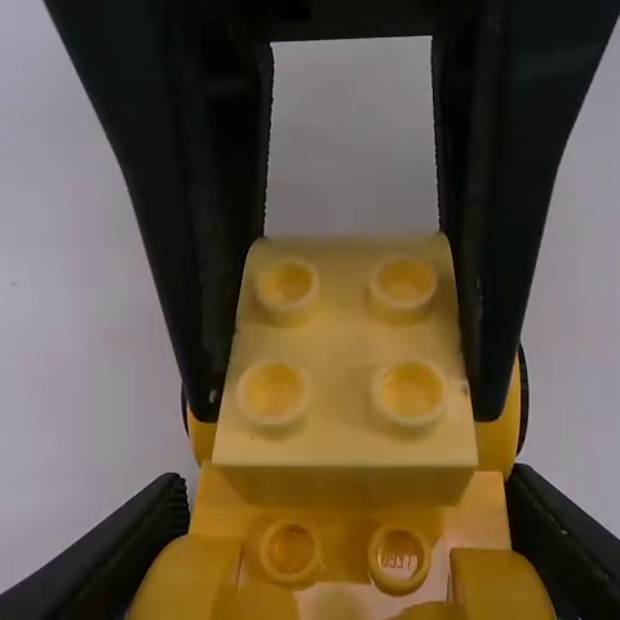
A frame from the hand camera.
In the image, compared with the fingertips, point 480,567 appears lower.
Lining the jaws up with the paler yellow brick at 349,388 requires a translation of 0.0 inches right and 1.3 inches up.
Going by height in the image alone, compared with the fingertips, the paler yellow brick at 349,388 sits higher.
